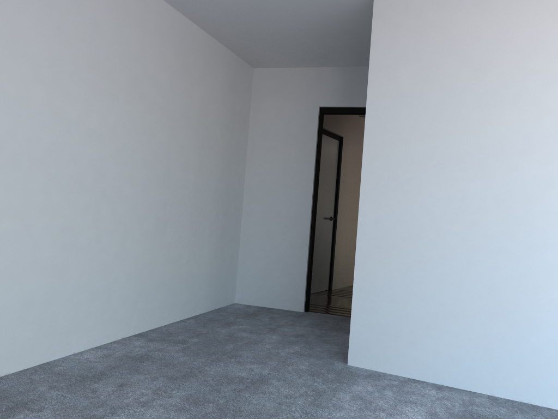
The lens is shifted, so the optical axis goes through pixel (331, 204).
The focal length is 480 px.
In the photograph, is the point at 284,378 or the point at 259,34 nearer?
the point at 284,378

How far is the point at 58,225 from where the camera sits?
2811 mm

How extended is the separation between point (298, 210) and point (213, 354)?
2016mm

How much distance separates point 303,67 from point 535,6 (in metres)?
2.62

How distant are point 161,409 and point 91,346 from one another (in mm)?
1160

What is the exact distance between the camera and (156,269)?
373 centimetres

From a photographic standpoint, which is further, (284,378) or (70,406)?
(284,378)

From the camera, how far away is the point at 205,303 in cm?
447

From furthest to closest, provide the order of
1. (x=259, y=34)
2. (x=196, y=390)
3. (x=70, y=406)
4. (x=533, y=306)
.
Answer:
(x=259, y=34), (x=533, y=306), (x=196, y=390), (x=70, y=406)

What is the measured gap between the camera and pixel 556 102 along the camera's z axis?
2740mm

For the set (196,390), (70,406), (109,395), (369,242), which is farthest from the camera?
(369,242)

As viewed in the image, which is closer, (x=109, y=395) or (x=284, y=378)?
(x=109, y=395)

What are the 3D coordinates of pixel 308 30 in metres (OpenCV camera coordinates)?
(-0.19, -1.44, 3.98)

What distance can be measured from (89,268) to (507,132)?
2.73 meters

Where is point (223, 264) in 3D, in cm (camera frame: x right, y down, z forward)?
(-107, 59, 476)

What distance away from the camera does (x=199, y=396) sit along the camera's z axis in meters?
2.45

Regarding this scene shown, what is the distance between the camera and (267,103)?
506 cm

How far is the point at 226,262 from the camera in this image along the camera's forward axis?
4821mm

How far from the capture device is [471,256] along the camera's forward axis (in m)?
2.88

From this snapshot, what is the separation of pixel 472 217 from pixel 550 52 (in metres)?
1.05

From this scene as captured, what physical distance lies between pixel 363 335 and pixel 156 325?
5.61ft

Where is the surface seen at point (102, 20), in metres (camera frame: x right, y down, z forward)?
(-1.45, -1.17, 3.04)

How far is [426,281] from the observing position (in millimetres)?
2990
